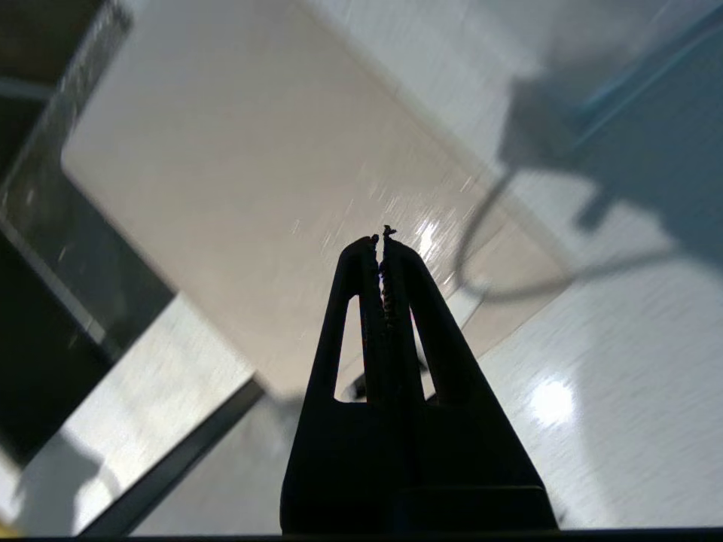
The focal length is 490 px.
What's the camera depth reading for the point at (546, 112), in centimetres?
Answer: 31.8 cm.
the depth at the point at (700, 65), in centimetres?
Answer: 29.0 cm.
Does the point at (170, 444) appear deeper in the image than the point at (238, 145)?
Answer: Yes.
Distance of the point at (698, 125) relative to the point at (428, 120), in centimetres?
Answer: 16.1 cm.
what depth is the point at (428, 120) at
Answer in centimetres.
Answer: 33.9 cm.
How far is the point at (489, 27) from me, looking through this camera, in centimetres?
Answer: 31.4 cm.
